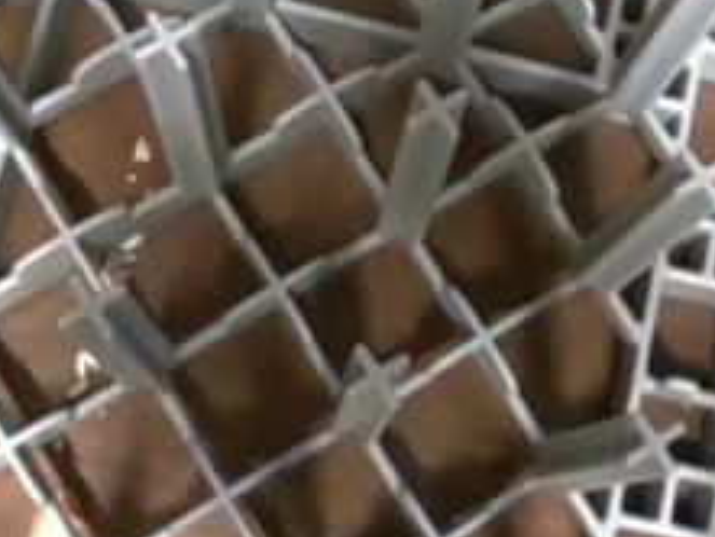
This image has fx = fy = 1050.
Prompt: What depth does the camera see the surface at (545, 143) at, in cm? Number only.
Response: 28.6

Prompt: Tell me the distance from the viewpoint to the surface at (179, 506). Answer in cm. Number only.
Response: 26.7

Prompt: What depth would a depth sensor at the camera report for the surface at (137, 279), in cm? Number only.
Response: 28.0

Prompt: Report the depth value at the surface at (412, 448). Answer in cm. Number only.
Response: 27.4

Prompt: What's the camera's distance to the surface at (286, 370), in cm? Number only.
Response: 27.6

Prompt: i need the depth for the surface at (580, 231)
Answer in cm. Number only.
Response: 28.8

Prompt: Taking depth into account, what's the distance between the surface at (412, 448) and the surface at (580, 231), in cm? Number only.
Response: 7.5

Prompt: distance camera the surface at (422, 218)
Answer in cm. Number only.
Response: 25.6

